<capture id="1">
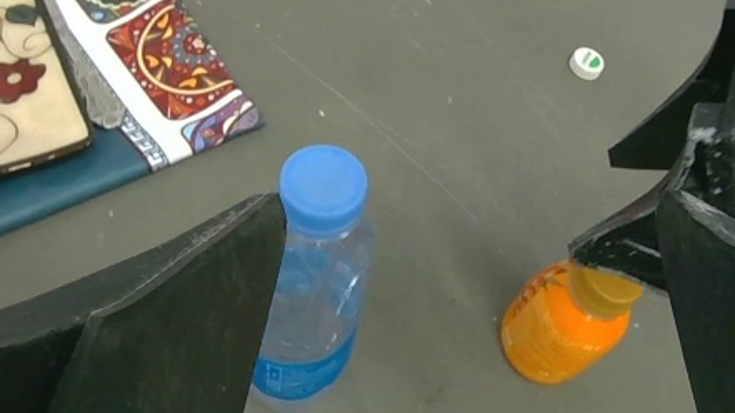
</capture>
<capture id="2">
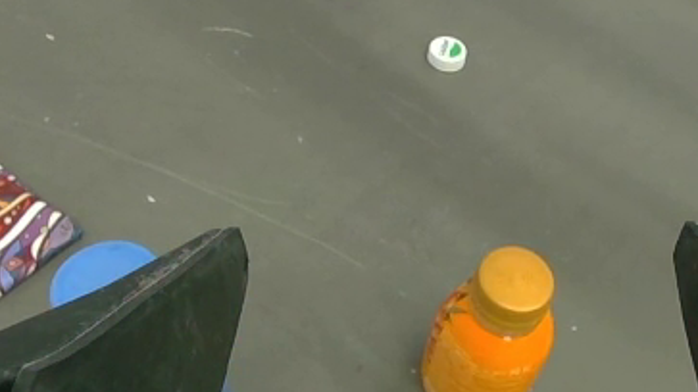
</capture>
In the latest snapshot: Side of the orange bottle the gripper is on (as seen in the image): left
